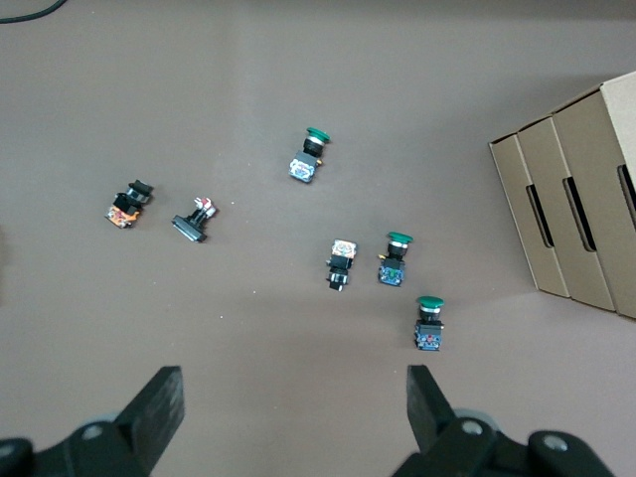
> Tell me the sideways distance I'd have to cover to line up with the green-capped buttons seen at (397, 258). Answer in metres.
To be in line with the green-capped buttons seen at (397, 258), the fingertips should slide 0.131 m to the right.
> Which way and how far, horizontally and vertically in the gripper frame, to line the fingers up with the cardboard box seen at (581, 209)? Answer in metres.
In the tool frame, pointing the fingers straight at the cardboard box seen at (581, 209) calls for a shift of 0.302 m to the right and 0.064 m up.
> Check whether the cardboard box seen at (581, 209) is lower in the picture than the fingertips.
No.
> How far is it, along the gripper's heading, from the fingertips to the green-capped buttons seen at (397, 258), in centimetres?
Depth-wise, along the approach, the green-capped buttons seen at (397, 258) lies in front of the fingers by 41.5 cm.
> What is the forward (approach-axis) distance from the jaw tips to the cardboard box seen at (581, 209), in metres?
The gripper's remaining advance to be level with the cardboard box seen at (581, 209) is 0.264 m.
